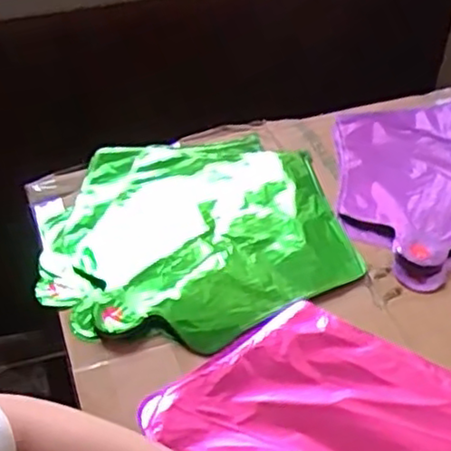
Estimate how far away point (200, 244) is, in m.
0.58
